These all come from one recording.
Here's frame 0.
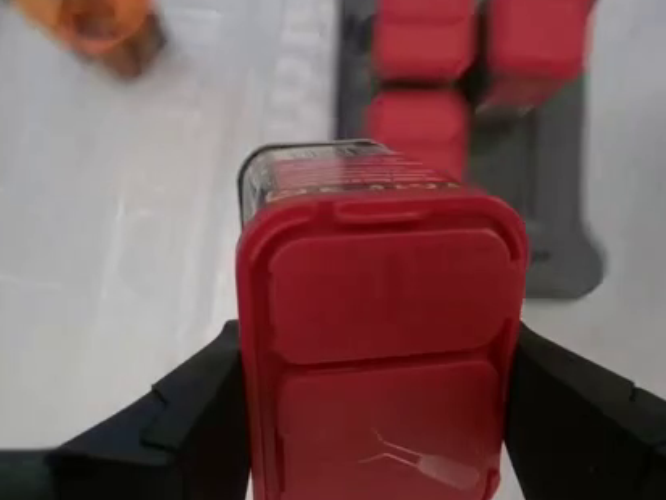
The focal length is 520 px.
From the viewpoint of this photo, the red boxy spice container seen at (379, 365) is 9 centimeters away.
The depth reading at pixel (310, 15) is 35 centimeters.
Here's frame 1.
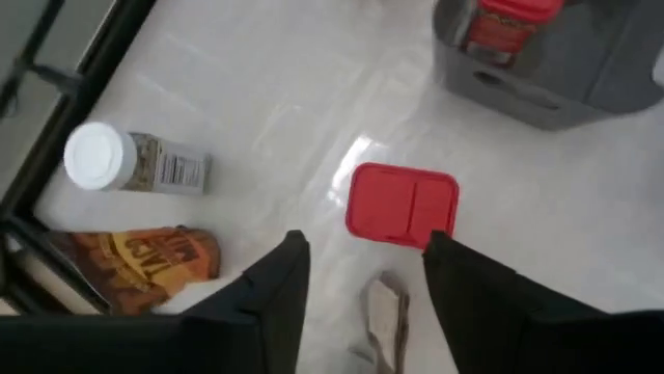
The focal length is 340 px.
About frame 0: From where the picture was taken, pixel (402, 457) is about 9 centimeters away.
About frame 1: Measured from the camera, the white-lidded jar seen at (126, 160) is 22 centimeters away.
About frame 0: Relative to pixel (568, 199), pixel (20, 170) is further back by 6 centimeters.
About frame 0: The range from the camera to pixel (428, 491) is 10 centimeters.
